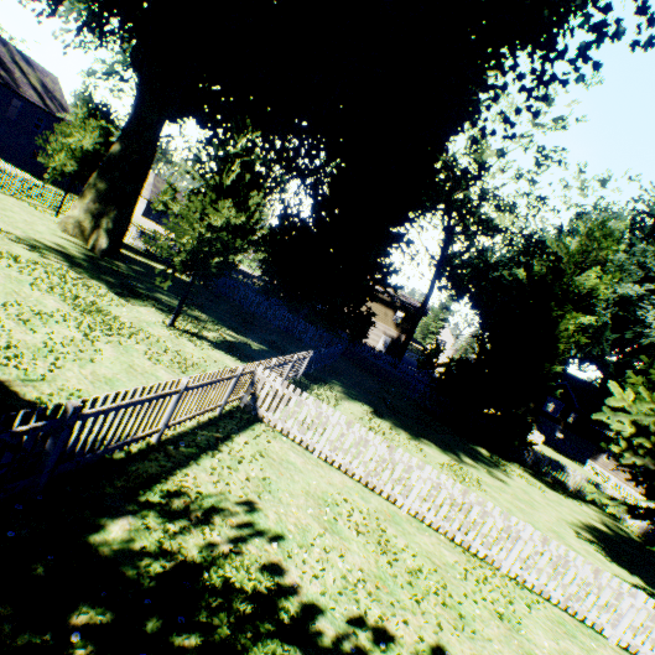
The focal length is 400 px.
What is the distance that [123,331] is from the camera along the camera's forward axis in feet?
37.8

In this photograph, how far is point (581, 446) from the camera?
58.0 meters

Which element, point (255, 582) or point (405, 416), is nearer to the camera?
point (255, 582)

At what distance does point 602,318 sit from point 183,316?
126ft

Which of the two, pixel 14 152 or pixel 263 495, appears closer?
pixel 263 495

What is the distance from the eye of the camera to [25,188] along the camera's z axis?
24473mm

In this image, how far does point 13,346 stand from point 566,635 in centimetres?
1250

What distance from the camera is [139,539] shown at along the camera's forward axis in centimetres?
490

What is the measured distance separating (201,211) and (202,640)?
12.0 meters

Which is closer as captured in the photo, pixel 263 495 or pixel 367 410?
pixel 263 495

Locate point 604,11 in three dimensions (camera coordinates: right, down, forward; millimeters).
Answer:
(8662, -9887, 12797)

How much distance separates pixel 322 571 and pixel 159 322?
10.7 m

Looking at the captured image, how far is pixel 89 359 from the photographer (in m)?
8.74

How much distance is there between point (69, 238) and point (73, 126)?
316 inches

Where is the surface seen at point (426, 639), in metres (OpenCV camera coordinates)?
(1.46, 4.63, 5.93)

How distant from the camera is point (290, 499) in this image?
24.9 ft

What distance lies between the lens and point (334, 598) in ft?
18.6

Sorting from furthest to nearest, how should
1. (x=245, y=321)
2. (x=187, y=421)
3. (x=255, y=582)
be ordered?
(x=245, y=321) > (x=187, y=421) > (x=255, y=582)

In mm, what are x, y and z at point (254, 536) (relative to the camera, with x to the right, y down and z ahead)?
(-1137, 3233, 6070)

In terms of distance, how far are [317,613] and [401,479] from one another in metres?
4.79

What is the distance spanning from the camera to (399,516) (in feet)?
30.6

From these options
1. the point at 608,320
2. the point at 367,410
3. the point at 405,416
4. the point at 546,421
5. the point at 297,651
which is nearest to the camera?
the point at 297,651

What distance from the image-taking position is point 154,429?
6843mm
